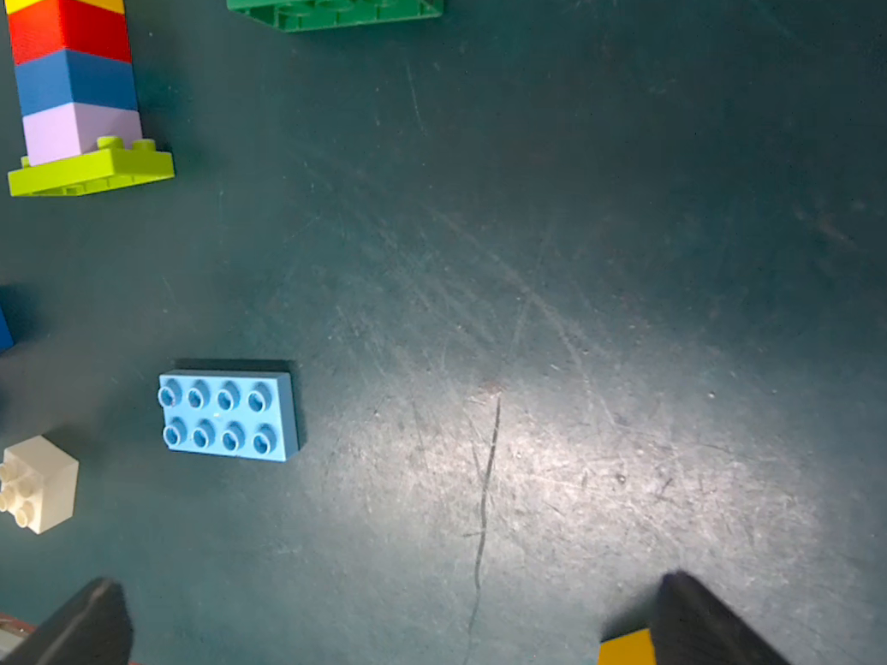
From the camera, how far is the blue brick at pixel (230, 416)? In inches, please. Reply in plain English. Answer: Along the camera's viewing axis, the blue brick at pixel (230, 416) is 9.4 in out.
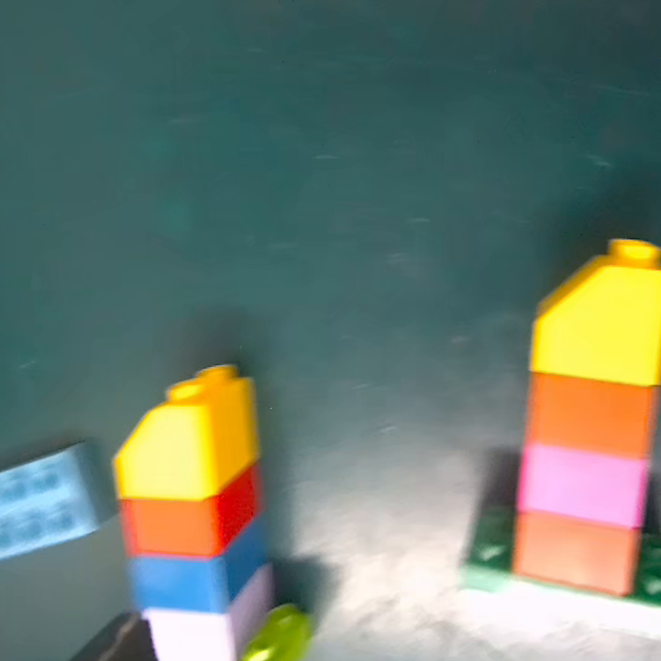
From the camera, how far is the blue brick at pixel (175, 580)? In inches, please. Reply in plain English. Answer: Along the camera's viewing axis, the blue brick at pixel (175, 580) is 8.1 in out.
